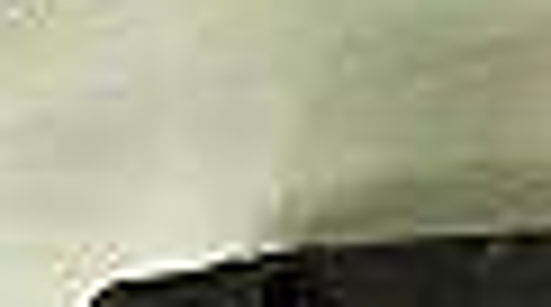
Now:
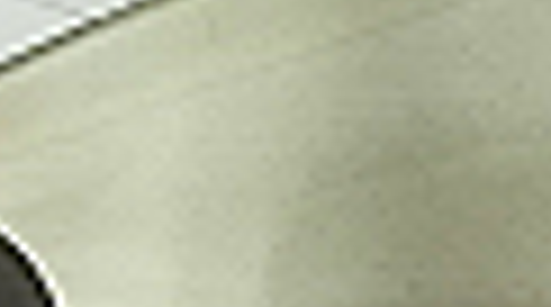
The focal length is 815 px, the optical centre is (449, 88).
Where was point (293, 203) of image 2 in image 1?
[308, 87]
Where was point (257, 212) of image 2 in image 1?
[273, 97]
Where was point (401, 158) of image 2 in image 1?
[408, 40]
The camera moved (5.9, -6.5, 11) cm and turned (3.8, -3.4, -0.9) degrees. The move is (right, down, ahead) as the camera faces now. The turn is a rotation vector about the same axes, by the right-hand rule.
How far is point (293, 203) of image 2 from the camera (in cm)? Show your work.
Same point in image 1: (308, 87)
Lens distortion: small
Without the rotation = (308, 87) rotated by (-3.8, 3.4, 0.9) degrees = (357, 139)
Disparity in x = 357 - 293 = 64 px
Pixels from centre = 357 - 449 = -92 px
Depth = (focal length × move right - pixels from centre × move ahead) / disparity = (815 × 5.9 - (-92) × 11) / 64 = (4808.5 - (-1012)) / 64 = 5820.5 / 64 = 90.9 cm
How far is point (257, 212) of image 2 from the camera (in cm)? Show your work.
Same point in image 1: (273, 97)
Lens distortion: small
Without the rotation = (273, 97) rotated by (-3.8, 3.4, 0.9) degrees = (322, 148)
Disparity in x = 322 - 257 = 65 px
Pixels from centre = 322 - 449 = -127 px
Depth = (focal length × move right - pixels from centre × move ahead) / disparity = (815 × 5.9 - (-127) × 11) / 65 = (4808.5 - (-1397)) / 65 = 6205.5 / 65 = 95.5 cm
